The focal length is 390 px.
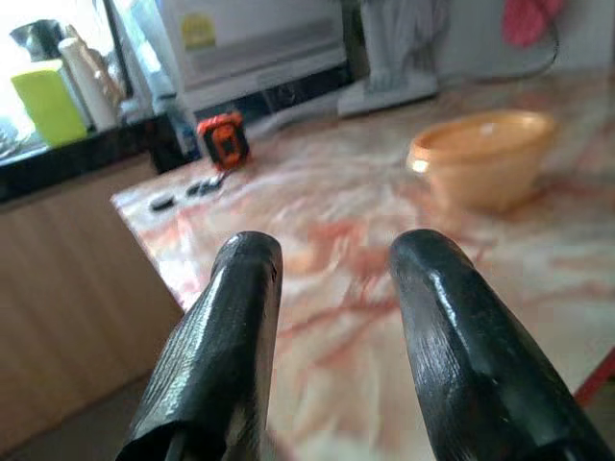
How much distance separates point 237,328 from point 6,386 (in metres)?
1.178

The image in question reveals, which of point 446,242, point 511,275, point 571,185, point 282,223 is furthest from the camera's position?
point 282,223

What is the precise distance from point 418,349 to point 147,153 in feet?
3.181

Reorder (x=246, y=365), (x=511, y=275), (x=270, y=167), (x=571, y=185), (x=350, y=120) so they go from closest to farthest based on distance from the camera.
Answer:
(x=246, y=365), (x=511, y=275), (x=571, y=185), (x=270, y=167), (x=350, y=120)

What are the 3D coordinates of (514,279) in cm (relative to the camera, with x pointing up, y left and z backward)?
(-2.9, -11.8, -22.7)

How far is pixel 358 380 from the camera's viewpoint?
0.618 feet

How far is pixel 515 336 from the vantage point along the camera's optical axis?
62 millimetres

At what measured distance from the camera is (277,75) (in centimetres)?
94.6

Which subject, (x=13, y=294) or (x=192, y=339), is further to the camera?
(x=13, y=294)

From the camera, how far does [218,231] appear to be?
0.426 m

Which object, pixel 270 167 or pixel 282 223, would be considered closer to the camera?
pixel 282 223

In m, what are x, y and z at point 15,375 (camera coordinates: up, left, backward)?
(-0.347, 0.707, -0.933)

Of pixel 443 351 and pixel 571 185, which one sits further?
pixel 571 185

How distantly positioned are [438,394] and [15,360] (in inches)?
45.57

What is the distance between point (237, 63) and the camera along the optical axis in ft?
2.959

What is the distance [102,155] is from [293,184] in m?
0.623

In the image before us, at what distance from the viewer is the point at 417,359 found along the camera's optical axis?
0.273 ft

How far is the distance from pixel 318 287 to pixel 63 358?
0.962m

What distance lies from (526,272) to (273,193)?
32.3 centimetres

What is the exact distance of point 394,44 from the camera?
813mm

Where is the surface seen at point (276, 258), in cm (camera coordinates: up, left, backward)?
(-0.7, 0.9, -9.8)

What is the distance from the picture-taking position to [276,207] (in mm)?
443

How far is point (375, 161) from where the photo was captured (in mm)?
503
